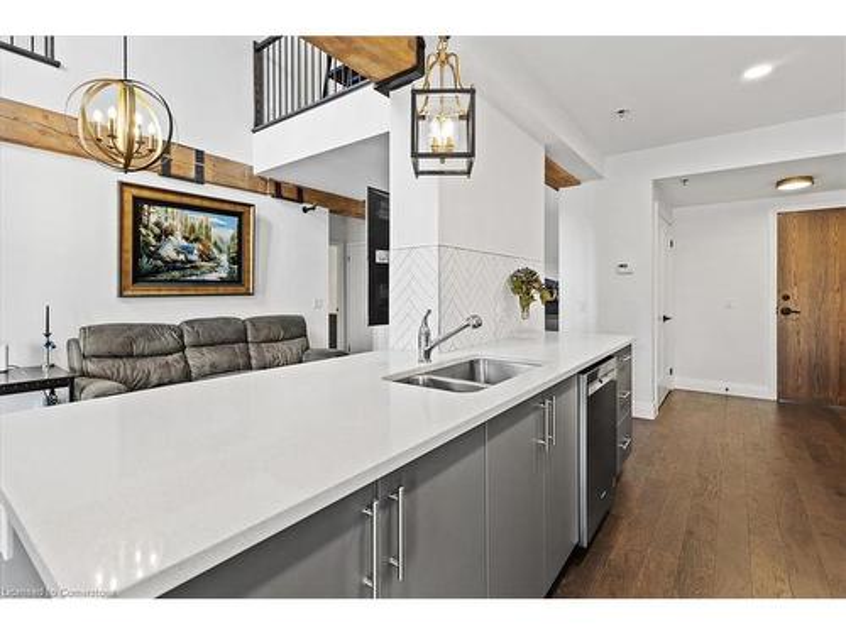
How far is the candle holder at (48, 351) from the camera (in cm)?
350.0
